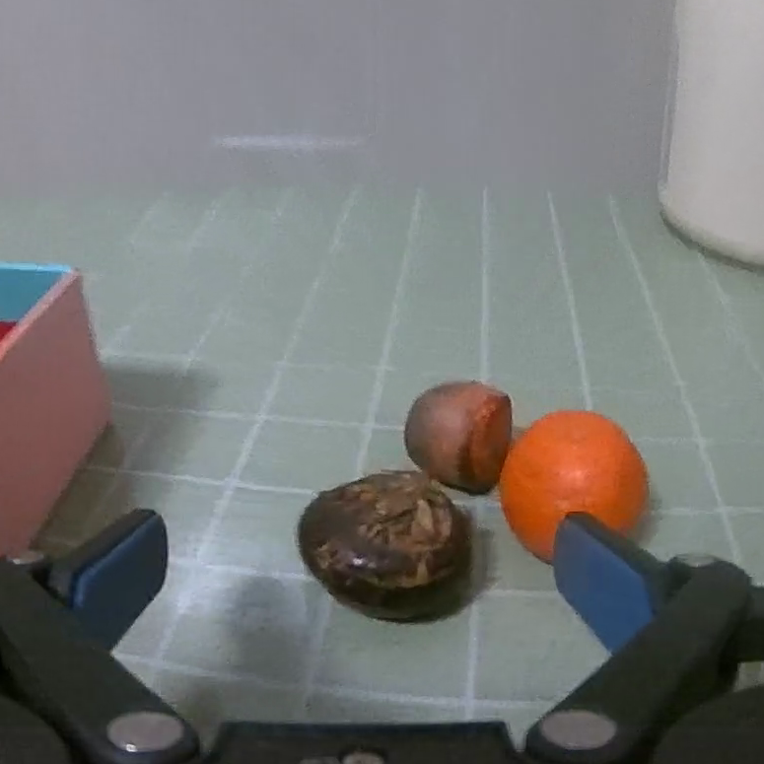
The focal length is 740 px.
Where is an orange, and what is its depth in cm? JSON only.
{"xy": [571, 462], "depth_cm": 17.1}
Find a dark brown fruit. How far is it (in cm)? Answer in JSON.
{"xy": [384, 542], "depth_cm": 16.3}
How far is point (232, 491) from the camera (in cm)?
21.3
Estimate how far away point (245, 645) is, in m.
0.165
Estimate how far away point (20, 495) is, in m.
0.182
